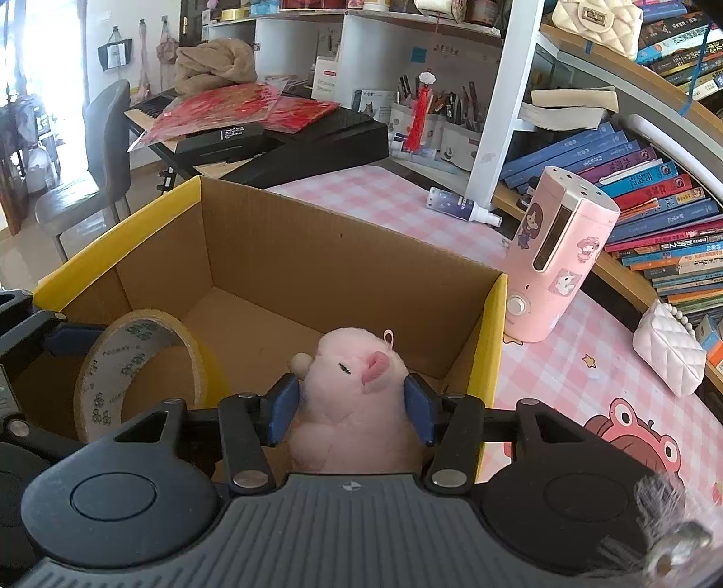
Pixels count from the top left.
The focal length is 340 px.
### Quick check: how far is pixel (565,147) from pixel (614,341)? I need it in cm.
approx. 30.4cm

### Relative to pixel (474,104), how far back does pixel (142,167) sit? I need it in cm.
approx. 149.3cm

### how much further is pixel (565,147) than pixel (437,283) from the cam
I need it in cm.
approx. 19.9cm

